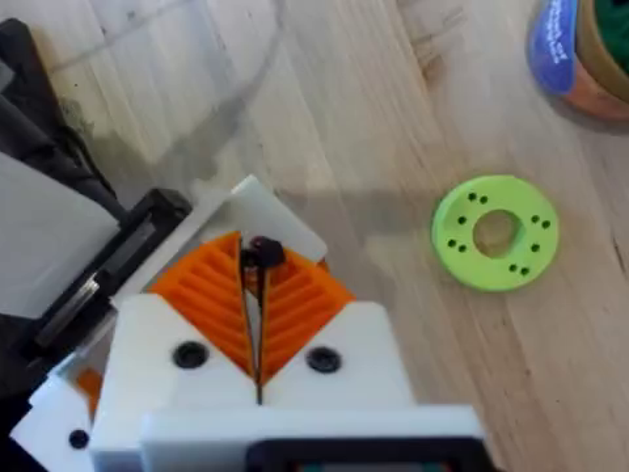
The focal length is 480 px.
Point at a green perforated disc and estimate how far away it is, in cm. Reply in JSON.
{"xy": [494, 232], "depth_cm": 37.8}
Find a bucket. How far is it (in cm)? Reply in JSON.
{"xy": [589, 59], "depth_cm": 28.6}
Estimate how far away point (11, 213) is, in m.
0.167
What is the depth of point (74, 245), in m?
0.198
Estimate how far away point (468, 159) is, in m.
0.378
